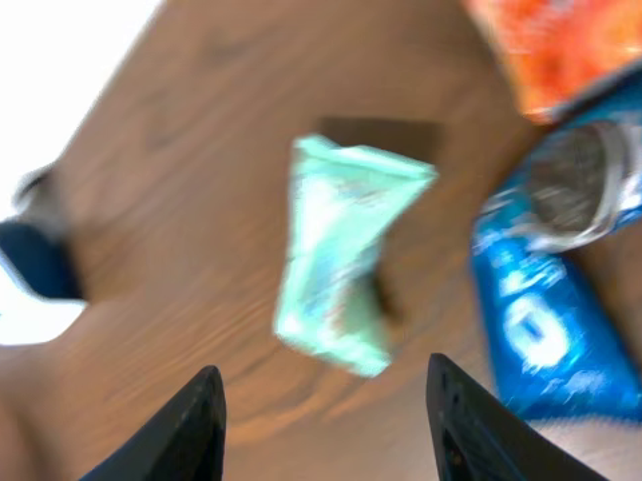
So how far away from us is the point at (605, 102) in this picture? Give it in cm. 16.0
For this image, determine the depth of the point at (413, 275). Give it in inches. 9.4
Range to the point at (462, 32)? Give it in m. 0.219
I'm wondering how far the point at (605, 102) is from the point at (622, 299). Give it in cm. 8.5
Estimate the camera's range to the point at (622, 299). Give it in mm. 186
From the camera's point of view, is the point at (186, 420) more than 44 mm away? yes
